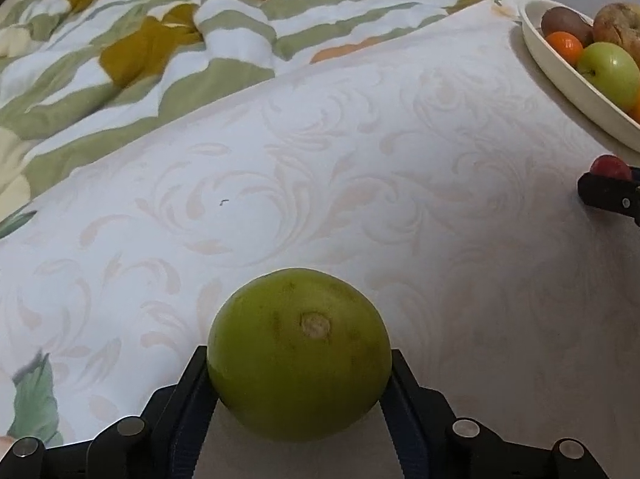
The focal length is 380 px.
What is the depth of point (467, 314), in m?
0.14
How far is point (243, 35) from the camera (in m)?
0.41
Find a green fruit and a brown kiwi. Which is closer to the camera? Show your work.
Green fruit: at (297, 345), depth ≈ 8.6 cm
Brown kiwi: at (560, 19), depth ≈ 21.2 cm
Compare the depths: 8.6 < 21.2
Closer to the camera: green fruit
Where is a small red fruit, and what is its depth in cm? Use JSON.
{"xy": [614, 167], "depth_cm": 15.0}
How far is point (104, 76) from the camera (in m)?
0.44
